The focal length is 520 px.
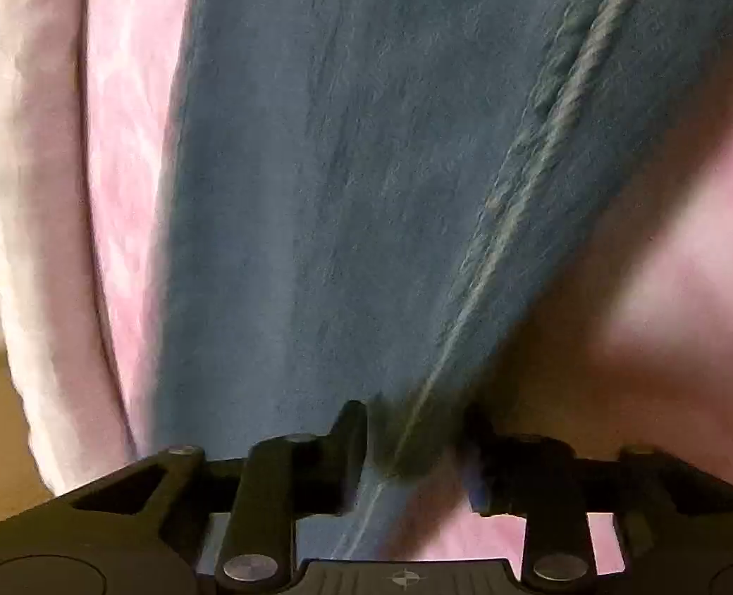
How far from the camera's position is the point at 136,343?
1.491 ft

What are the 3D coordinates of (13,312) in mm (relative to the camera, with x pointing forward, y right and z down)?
(492, -391, 17)

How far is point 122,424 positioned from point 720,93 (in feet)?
2.212

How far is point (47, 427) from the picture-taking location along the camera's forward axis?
1.840 feet

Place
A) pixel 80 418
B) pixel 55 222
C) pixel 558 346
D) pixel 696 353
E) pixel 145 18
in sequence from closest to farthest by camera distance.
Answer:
pixel 696 353, pixel 558 346, pixel 145 18, pixel 55 222, pixel 80 418

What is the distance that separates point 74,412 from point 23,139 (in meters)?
0.319

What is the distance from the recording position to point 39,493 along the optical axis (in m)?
2.011

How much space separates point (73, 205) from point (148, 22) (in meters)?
0.256

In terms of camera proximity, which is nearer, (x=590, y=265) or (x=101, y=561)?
(x=101, y=561)

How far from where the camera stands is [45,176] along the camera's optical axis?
0.438 meters

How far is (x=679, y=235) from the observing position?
0.088 meters

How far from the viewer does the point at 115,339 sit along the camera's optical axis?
0.516m

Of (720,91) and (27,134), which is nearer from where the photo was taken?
(720,91)

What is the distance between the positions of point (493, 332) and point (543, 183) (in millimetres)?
32

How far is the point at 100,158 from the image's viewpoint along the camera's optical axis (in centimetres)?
41.8

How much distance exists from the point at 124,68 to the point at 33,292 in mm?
275

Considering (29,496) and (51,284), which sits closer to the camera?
(51,284)

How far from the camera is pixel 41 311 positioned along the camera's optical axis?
489 mm

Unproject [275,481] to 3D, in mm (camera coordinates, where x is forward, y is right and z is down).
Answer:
(82, -15, 30)

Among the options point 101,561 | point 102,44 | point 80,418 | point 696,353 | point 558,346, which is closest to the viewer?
point 101,561

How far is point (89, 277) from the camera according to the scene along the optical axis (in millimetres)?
515

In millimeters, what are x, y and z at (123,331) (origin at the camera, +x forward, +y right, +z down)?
(480, -237, 33)

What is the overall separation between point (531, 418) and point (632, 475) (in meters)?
0.048
